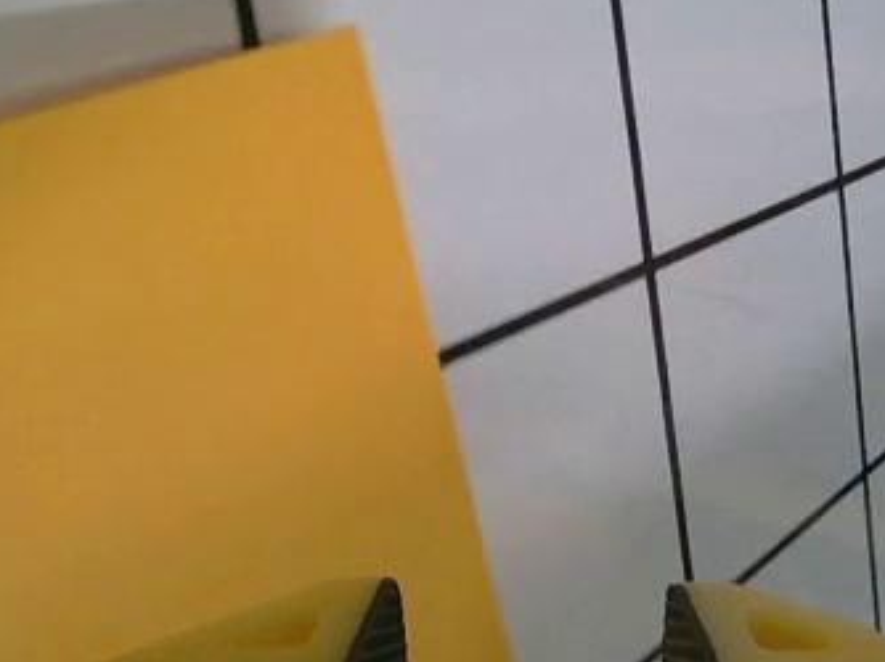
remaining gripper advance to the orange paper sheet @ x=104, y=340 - 6 cm
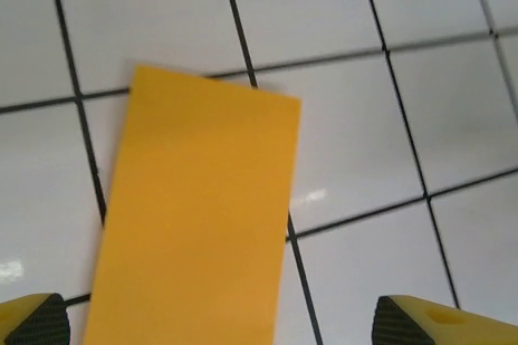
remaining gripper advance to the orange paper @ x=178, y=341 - 9 cm
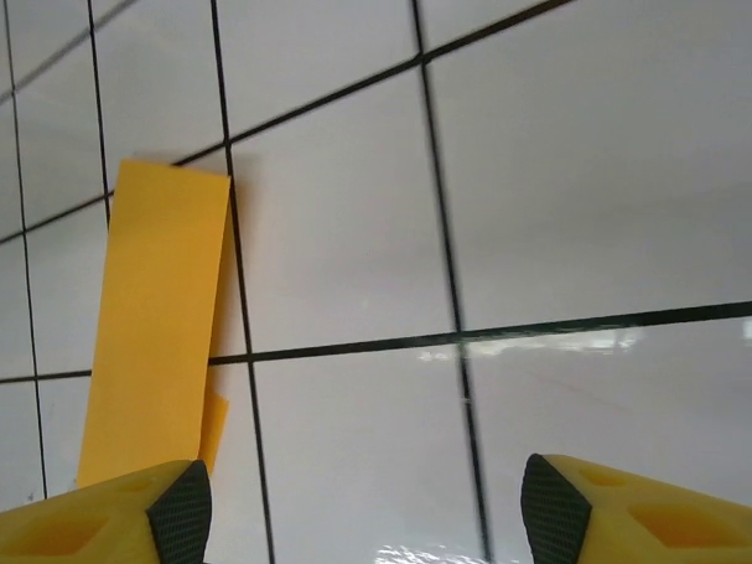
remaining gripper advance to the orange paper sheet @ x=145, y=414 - 13 cm
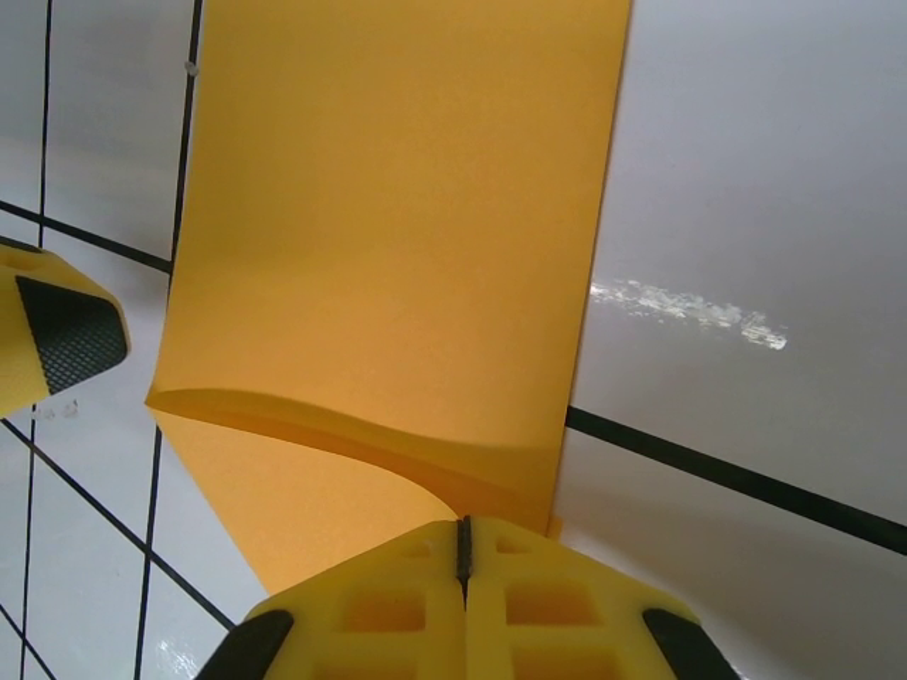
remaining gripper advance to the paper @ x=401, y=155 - 6 cm
